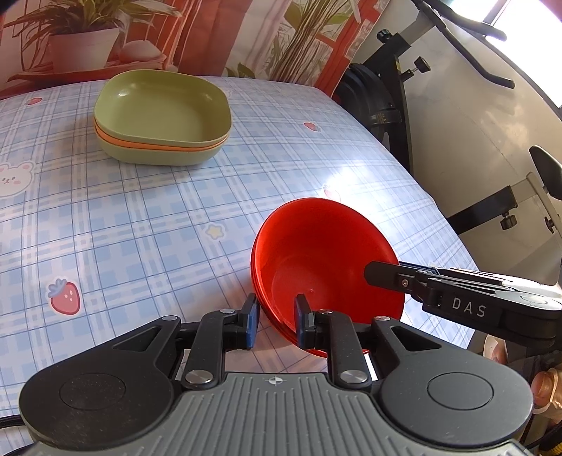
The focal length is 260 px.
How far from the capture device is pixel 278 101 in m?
0.43

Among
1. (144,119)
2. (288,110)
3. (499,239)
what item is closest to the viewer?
(144,119)

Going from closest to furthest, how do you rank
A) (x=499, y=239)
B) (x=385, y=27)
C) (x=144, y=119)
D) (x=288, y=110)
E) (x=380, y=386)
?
(x=380, y=386)
(x=144, y=119)
(x=288, y=110)
(x=385, y=27)
(x=499, y=239)

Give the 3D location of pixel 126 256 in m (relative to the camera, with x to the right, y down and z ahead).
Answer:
(-0.113, 0.015, 0.177)

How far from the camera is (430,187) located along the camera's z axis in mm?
949

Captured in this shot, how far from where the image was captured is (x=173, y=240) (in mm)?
202

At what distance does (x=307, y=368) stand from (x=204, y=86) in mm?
329

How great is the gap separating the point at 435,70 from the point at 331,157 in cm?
88.6

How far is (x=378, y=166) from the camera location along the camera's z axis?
0.44 metres

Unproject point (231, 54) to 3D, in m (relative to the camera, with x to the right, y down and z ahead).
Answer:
(-0.102, -0.427, 0.500)

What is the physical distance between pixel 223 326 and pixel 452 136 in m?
1.11

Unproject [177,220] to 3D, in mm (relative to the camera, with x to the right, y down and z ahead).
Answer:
(-83, -14, 214)

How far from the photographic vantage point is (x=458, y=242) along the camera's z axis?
425 millimetres

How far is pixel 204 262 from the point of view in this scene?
0.20 metres

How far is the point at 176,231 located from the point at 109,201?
0.226 ft

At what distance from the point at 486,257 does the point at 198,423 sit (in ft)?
3.80

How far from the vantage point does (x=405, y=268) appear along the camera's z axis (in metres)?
0.17

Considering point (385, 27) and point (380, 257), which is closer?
point (380, 257)

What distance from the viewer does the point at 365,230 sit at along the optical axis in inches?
7.97

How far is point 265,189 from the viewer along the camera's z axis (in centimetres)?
27.8

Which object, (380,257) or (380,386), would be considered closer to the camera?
(380,386)

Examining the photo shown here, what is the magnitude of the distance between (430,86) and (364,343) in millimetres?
1147

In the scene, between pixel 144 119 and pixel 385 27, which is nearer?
pixel 144 119
